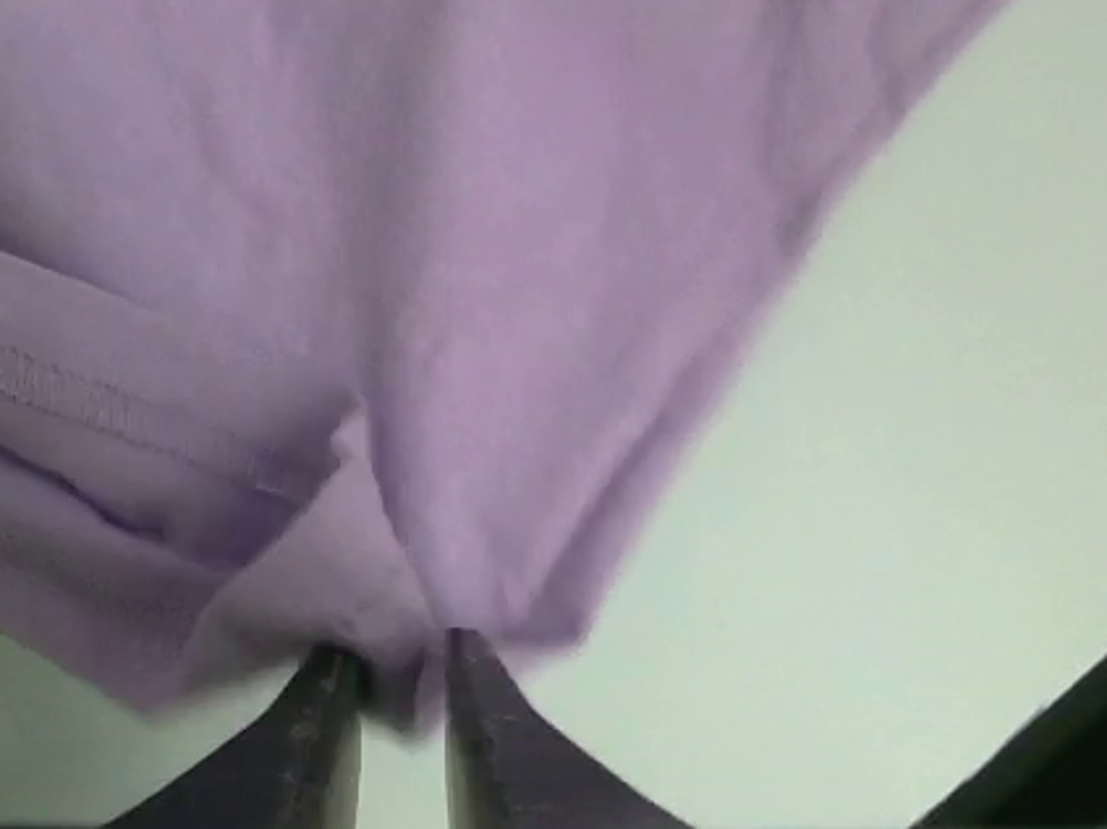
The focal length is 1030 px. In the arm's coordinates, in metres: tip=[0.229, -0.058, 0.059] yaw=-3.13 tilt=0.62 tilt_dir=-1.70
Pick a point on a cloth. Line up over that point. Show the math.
Cloth: at (231, 283)
Where the gripper would land: (388, 603)
Offset right in the picture ≈ -0.024 m
Offset up in the picture ≈ 0.051 m
Picture right, in the arm's axes = (cos(yaw), sin(yaw)) = (cos(-3.13), sin(-3.13)) = (-1.000, -0.012)
Picture up, in the arm's axes = (-sin(yaw), cos(yaw)) = (0.012, -1.000)
Move = offset right × picture right + offset up × picture up = -0.024 × (-1.000, -0.012) + 0.051 × (0.012, -1.000) = (0.025, -0.051) m
Target = tip + move = (0.229, -0.058) + (0.025, -0.051) = (0.254, -0.109) m
Length of the move = √(0.025² + (-0.051)²) = 0.057 m
Lined up before moving (within 0.02 m)? 0.057 ≥ 0.02, so no
